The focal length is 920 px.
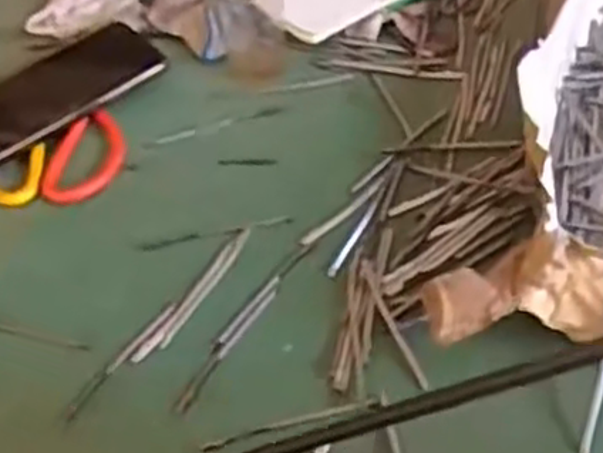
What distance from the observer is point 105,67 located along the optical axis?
0.729 metres

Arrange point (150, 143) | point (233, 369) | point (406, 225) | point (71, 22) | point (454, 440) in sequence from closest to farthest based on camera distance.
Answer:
point (454, 440)
point (233, 369)
point (406, 225)
point (150, 143)
point (71, 22)

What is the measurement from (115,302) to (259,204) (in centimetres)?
11.8

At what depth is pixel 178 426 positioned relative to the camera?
53.6 cm

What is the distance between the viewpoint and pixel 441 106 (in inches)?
27.04

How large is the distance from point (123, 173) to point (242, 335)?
17.6 cm

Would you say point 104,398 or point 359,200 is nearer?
point 104,398

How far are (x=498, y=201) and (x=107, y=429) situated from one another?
0.286m

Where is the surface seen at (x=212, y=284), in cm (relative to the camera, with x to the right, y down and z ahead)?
(-5.6, 3.7, 60.1)

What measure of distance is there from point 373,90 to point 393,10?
3.53 inches

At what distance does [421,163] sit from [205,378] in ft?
0.711

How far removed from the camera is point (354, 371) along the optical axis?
1.764 feet

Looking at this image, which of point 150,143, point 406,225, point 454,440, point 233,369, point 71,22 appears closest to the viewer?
point 454,440

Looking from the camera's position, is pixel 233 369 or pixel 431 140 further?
pixel 431 140

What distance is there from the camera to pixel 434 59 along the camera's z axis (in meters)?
0.726

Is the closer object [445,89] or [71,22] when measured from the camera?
[445,89]

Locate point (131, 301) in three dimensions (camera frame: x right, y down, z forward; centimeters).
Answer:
(-10.7, 4.7, 59.9)

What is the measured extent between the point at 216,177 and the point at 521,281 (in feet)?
0.798

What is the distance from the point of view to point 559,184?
0.612m

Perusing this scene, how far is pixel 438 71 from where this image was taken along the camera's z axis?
0.713 metres

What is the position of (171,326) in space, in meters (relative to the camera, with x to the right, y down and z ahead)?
(-0.080, 0.062, 0.581)

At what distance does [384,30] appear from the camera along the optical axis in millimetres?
746

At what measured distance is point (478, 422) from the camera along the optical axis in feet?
1.651
